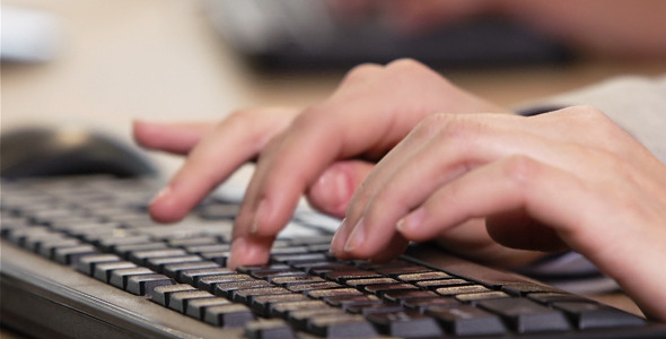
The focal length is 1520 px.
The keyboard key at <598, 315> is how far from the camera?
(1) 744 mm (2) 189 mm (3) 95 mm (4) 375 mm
4

